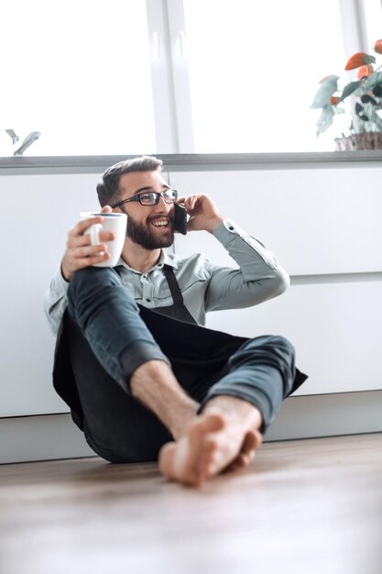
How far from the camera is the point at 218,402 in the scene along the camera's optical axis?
1.06 metres

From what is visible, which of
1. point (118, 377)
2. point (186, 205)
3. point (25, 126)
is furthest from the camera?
point (25, 126)

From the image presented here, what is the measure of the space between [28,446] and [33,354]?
0.84 ft

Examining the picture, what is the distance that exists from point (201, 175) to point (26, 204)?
51cm

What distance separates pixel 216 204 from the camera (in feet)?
7.47

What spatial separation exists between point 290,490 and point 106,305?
0.44 metres

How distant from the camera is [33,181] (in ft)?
7.12

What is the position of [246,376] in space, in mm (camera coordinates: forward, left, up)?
(1168, -83, -133)

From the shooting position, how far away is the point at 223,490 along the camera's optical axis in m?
0.98

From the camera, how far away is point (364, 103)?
2.70 metres

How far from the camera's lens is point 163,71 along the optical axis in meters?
3.12

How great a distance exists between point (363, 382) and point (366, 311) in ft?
0.69

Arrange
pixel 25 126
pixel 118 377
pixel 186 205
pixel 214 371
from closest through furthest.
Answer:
1. pixel 118 377
2. pixel 214 371
3. pixel 186 205
4. pixel 25 126

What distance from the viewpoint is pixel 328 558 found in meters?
0.64

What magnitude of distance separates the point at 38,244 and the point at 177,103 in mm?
1175

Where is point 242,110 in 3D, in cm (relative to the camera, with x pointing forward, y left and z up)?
(323, -21, 73)

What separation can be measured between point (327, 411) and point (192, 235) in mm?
654

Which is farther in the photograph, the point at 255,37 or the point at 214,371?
the point at 255,37

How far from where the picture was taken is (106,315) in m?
1.26

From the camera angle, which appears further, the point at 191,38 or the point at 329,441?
the point at 191,38

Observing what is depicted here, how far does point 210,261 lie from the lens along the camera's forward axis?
2234mm

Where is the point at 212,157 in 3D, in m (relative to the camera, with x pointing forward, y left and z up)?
(2.30, -0.06, 0.38)

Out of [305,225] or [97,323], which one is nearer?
[97,323]
